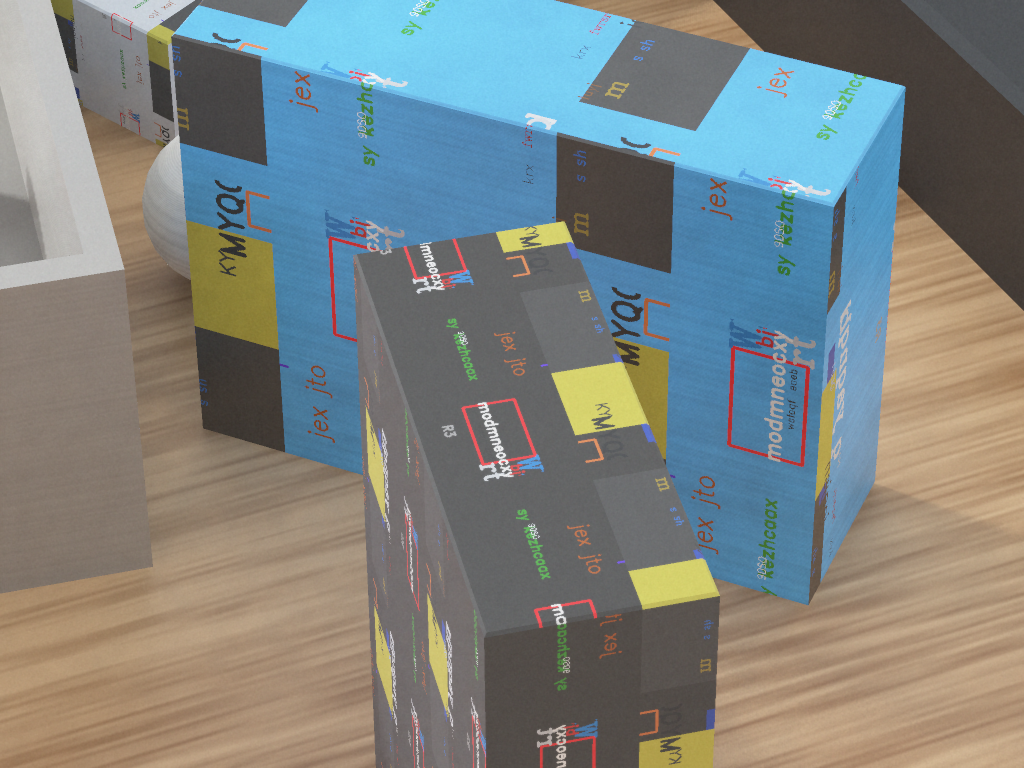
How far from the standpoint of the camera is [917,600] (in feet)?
3.773

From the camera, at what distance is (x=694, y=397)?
1.113m

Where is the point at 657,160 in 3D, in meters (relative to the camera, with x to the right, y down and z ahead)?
(0.042, -0.064, 1.062)

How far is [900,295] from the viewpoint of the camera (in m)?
1.262

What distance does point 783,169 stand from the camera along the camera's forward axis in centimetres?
105.7

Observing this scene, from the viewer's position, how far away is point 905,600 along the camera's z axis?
1.150 meters

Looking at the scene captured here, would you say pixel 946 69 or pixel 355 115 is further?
pixel 946 69

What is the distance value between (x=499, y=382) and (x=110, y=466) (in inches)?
9.65

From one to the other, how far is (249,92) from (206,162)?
0.035 meters

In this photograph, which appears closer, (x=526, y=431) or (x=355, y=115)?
(x=526, y=431)

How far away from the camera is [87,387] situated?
3.643 feet

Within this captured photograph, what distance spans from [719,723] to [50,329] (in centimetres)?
23.1

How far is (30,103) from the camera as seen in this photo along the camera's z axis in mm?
1208

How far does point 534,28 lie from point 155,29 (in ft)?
0.754

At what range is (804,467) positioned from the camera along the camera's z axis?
3.648 ft

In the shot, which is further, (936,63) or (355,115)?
(936,63)

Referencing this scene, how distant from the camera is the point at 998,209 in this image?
49.17 inches

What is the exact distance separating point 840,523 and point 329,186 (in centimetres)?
19.2

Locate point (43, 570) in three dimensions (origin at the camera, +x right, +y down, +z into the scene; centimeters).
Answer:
(-14.5, 5.8, 115.3)

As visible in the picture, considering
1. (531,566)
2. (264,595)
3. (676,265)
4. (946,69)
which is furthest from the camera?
(946,69)

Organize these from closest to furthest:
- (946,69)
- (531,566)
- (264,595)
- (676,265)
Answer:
(531,566), (676,265), (264,595), (946,69)

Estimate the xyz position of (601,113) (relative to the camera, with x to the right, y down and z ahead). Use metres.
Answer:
(0.026, -0.078, 1.078)

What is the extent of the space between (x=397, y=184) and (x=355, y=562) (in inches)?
5.08
